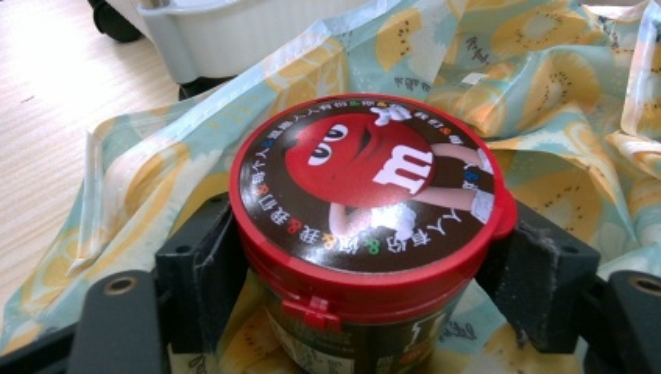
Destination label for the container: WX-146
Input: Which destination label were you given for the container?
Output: The destination label for the container is WX-146.
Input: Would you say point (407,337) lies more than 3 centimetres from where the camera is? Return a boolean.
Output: True
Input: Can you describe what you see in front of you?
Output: A round M&M's container with a red-rimmed lid sits between my black gripper fingers. It is on a crumpled pale teal sheet with a yellow fruit pattern. Part of a white plastic object and a light wood-look surface are visible behind it.
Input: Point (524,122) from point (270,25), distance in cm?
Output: 13.7 centimetres.
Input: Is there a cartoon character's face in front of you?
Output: Yes, there is a red cartoon character with a face on the lid.
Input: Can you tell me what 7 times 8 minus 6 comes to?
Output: It comes to 50.
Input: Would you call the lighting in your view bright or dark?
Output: Bright
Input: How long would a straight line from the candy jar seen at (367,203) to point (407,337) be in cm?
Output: 3.1 centimetres.
